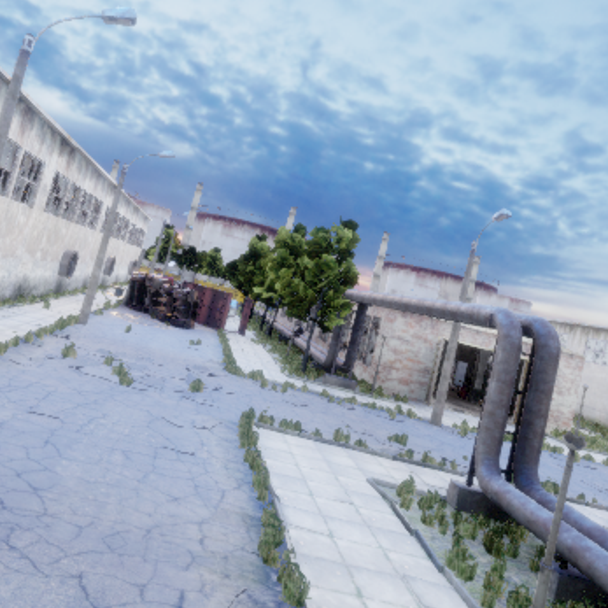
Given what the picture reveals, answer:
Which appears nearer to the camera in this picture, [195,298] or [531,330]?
[531,330]

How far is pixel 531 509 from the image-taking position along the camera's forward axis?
1301 cm

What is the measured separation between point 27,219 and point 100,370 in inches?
542

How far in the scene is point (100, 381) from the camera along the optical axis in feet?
60.3

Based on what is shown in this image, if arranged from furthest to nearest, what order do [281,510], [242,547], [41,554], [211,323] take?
[211,323], [281,510], [242,547], [41,554]

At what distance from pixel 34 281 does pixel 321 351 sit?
62.2ft

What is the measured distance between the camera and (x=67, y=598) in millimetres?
7207

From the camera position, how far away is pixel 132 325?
34592 millimetres

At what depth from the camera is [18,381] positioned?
15671mm

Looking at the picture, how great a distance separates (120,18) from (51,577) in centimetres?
1206

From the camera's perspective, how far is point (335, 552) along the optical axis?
10.9m

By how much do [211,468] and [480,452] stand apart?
6.80 meters

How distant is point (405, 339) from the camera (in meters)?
34.8

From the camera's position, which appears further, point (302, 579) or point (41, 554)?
point (302, 579)

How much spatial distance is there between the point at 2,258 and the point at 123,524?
2211cm

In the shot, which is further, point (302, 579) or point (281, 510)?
point (281, 510)

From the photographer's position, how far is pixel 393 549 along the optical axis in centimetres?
1192

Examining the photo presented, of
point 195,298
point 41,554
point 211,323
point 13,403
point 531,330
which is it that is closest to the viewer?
point 41,554

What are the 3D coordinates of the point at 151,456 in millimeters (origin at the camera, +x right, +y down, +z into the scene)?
(-3533, 3388, 12944)

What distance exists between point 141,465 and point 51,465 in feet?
6.47

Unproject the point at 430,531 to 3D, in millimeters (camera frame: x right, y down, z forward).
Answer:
(2669, 4924, 13547)

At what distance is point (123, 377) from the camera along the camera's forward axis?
60.7 ft

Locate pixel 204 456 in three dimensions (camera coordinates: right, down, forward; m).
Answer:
(-2.52, 3.62, 14.01)
